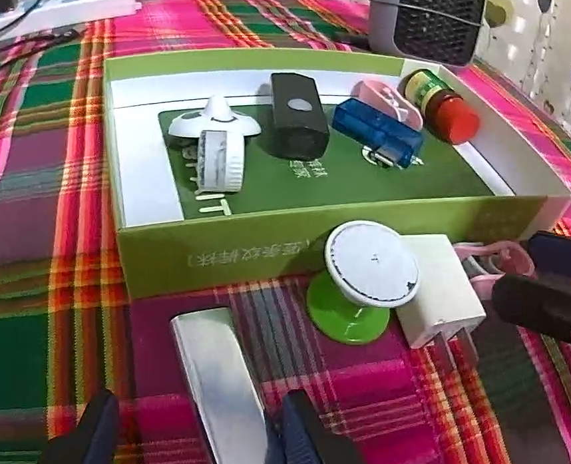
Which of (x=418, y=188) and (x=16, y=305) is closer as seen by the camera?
(x=16, y=305)

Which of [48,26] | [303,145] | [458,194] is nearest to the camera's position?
[303,145]

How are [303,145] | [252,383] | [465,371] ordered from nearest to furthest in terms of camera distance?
[252,383] < [465,371] < [303,145]

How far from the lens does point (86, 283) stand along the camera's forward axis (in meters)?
0.14

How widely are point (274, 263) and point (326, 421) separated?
5.7 cm

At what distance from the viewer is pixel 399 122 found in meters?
0.23

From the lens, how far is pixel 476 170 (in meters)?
0.25

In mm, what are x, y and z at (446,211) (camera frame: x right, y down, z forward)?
(66, -10, 159)

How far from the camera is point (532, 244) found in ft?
0.57

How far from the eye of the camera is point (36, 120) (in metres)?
0.21

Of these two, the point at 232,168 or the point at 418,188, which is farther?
the point at 418,188

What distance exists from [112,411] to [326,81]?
0.780ft

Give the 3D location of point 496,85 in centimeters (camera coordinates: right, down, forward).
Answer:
(25.0, -17.4, 41.1)

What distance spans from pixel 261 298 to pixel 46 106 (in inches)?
7.52

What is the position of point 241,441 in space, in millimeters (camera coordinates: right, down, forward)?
(-11, 60, 108)

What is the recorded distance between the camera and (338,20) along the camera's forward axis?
0.45 m

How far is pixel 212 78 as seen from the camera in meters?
0.23

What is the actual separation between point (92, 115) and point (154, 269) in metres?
0.14

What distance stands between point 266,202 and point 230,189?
1.8 cm

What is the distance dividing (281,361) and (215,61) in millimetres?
178

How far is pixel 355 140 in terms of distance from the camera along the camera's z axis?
237mm

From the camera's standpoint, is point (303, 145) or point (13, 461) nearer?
point (13, 461)

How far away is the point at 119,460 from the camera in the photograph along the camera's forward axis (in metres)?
0.10
